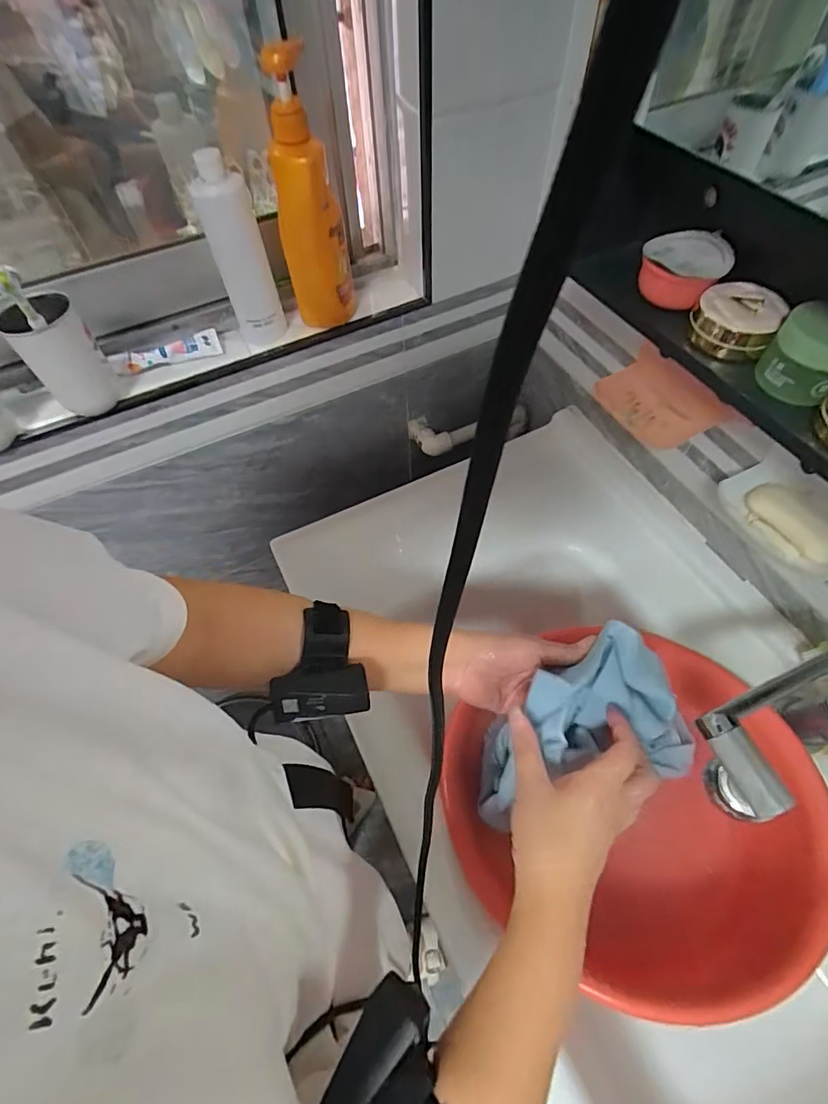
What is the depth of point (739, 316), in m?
0.432
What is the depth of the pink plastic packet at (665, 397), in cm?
60.4
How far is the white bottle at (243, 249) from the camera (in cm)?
61.3
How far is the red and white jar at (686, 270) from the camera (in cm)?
47.9
